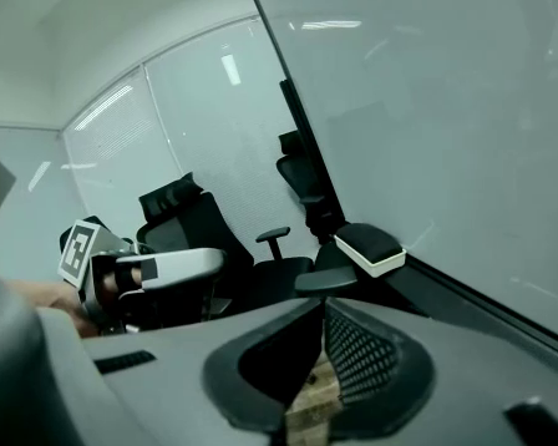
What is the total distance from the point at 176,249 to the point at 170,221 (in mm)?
131

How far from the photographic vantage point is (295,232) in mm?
1405

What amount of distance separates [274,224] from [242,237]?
25.0 cm

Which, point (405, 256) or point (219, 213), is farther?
point (219, 213)

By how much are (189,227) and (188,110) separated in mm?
825

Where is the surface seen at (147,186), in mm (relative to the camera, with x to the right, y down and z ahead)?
(-953, -241, 1260)

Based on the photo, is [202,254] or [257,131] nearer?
[202,254]

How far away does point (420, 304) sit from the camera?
5.52 inches

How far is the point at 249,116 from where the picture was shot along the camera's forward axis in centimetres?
116.1

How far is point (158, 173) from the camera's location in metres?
1.240

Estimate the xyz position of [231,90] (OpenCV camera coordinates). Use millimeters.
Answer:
(-359, -868, 1105)

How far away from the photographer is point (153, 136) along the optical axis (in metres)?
1.167

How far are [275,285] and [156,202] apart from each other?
2.119 ft

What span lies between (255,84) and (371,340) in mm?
1438

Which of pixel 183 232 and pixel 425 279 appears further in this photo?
pixel 183 232

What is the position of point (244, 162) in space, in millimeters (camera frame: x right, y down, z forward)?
(-239, -400, 1245)

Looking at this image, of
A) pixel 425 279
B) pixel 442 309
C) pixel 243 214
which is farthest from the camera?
pixel 243 214

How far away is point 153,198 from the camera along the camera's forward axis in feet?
2.609

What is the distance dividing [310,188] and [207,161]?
2.349 ft

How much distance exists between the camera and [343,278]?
0.461 metres

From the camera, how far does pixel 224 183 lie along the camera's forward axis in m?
1.278

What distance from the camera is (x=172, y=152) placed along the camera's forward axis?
47.43 inches

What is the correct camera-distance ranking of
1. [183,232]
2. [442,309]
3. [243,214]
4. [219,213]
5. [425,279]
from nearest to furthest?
1. [442,309]
2. [425,279]
3. [183,232]
4. [219,213]
5. [243,214]
